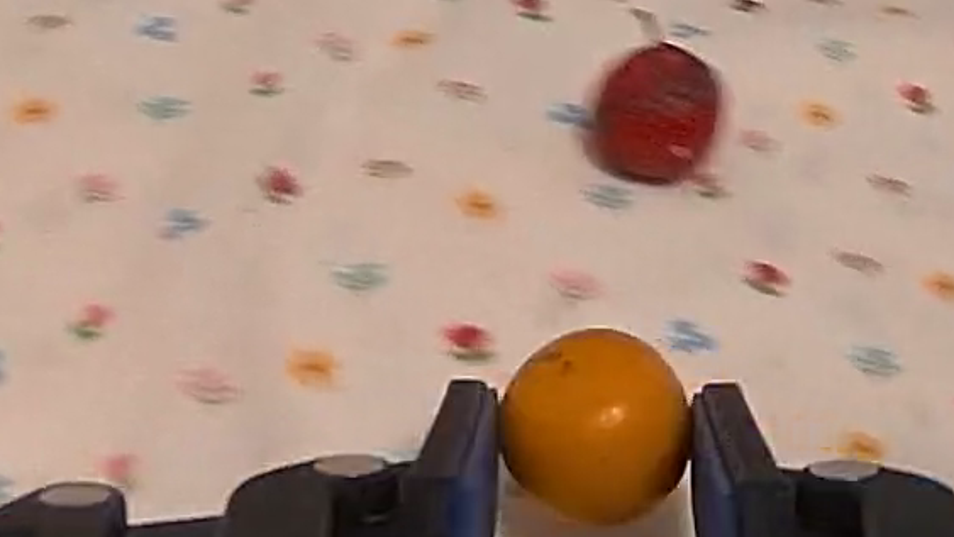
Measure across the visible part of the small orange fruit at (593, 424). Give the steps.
Actual size ≈ 2.3 cm
Opposite edges: (593, 329), (593, 522)
Size in pixels = 522 − 329 = 193 px
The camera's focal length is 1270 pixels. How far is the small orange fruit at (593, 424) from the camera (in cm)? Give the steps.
Distance = focal length × actual size ÷ size in pixels = 1270 × 2.3 ÷ 193 = 15.1 cm
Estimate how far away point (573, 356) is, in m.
0.147
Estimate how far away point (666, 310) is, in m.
0.214
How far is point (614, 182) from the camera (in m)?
0.237
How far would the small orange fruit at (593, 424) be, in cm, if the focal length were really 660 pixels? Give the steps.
Distance = focal length × actual size ÷ size in pixels = 660 × 2.3 ÷ 193 = 7.9 cm
